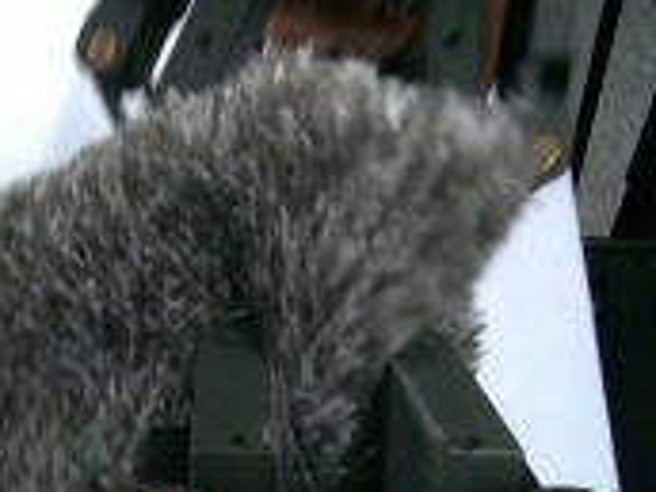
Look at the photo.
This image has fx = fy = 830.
If you measured from the camera, would the spot at pixel column 337, row 253 or the spot at pixel column 17, row 85 be closer? -> The spot at pixel column 337, row 253.
Of the spot at pixel column 230, row 246 and the spot at pixel column 627, row 413, which has the smaller depth? -> The spot at pixel column 230, row 246.
ok so the spot at pixel column 196, row 421 and the spot at pixel column 162, row 242, which one is further away from the camera in this shot -> The spot at pixel column 162, row 242.
the depth at the spot at pixel column 165, row 410? -> Around 105 mm.
Judging from the image, how far is the spot at pixel column 162, row 242 from the spot at pixel column 17, row 85? -> Around 240 mm.
How far are the spot at pixel column 196, row 421 and the spot at pixel column 337, row 253 from each other? -> Around 25 mm.
